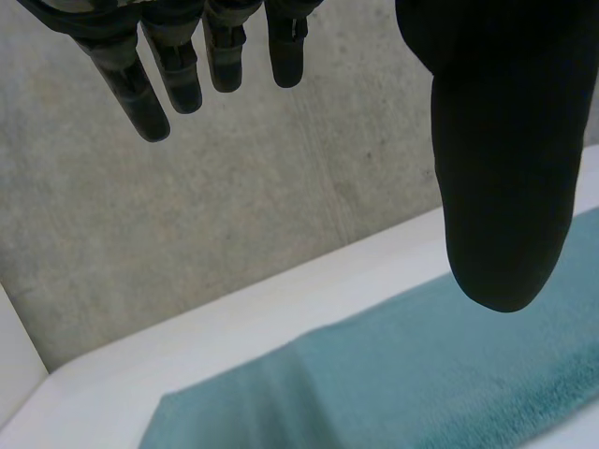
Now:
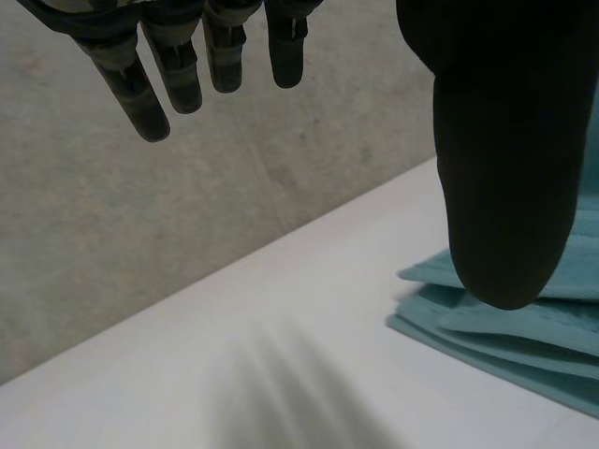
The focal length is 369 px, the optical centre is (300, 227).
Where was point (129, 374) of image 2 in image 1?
[201, 357]
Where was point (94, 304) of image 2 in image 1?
[165, 292]
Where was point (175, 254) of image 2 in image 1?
[241, 255]
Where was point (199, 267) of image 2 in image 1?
[262, 268]
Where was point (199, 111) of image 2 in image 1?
[277, 125]
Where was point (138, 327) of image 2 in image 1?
[204, 318]
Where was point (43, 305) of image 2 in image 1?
[123, 288]
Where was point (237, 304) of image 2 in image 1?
[301, 305]
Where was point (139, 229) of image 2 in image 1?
[213, 228]
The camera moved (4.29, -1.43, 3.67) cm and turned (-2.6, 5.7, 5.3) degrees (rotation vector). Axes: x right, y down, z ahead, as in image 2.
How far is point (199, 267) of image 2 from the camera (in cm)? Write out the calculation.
In image 1: (262, 268)
Lens distortion: small
Without the rotation = (262, 268) rotated by (2.6, -5.7, -5.3) degrees = (228, 257)
Parallax in x = 228 − 199 = 29 px
Pixels from centre = 228 − 300 = -72 px
Depth = (focal length × move right − pixels from centre × move ahead) ÷ parallax = (369 × 4.29 − (-72) × 3.67) ÷ 29 = (1583.01 − (-264.24)) ÷ 29 = 1847.25 ÷ 29 = 63.7 cm
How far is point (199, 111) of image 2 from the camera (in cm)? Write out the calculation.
In image 1: (277, 125)
Lens distortion: small
Without the rotation = (277, 125) rotated by (2.6, -5.7, -5.3) degrees = (229, 110)
Parallax in x = 229 − 199 = 30 px
Pixels from centre = 229 − 300 = -71 px
Depth = (focal length × move right − pixels from centre × move ahead) ÷ parallax = (369 × 4.29 − (-71) × 3.67) ÷ 30 = (1583.01 − (-260.57)) ÷ 30 = 1843.58 ÷ 30 = 61.5 cm
